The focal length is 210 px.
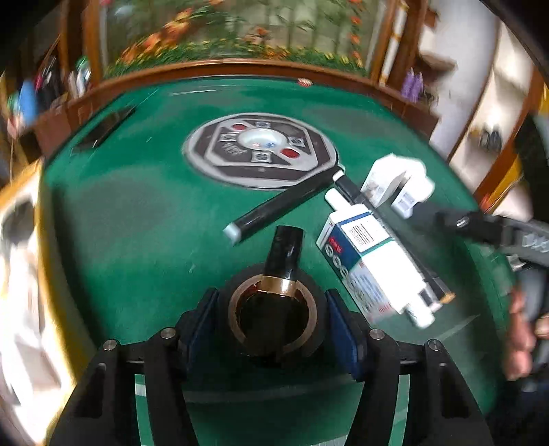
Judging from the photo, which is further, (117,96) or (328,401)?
(117,96)

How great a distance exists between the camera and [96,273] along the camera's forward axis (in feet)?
0.399

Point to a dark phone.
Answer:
[102,128]

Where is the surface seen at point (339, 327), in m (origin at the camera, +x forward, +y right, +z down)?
(0.089, 0.032, 0.042)

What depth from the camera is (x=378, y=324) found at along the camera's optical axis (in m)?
0.127

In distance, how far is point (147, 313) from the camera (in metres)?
0.114

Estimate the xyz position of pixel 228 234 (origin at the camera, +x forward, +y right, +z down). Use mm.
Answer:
(147, -30, -2)

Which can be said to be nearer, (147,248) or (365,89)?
(147,248)

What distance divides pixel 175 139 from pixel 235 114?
0.374 ft

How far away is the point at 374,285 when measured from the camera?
0.366ft

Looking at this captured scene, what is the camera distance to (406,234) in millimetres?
183

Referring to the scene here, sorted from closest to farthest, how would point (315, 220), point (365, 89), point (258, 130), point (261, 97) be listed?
point (315, 220) → point (258, 130) → point (261, 97) → point (365, 89)

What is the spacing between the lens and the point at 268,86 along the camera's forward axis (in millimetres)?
425

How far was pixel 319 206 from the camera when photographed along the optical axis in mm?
188

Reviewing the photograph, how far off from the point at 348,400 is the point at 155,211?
20.6 cm

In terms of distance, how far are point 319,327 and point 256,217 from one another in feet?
0.293

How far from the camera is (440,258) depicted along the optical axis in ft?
0.559

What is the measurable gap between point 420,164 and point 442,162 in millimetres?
232
